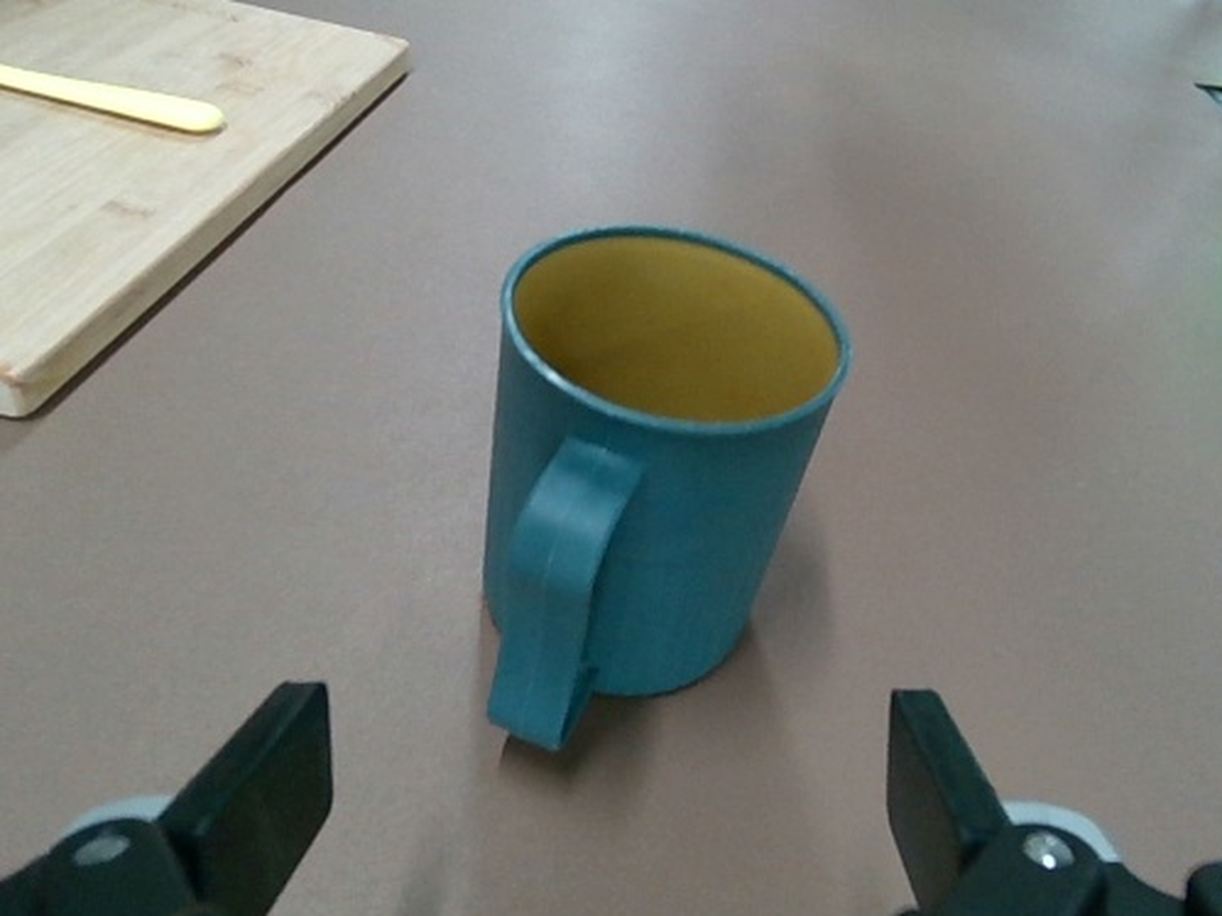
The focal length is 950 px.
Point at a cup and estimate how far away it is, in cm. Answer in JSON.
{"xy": [674, 366], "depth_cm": 27.3}
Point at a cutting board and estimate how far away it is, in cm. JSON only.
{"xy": [42, 224], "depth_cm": 33.2}
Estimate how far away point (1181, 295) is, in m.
0.508
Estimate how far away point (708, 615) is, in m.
0.232
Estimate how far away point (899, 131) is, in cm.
63.3
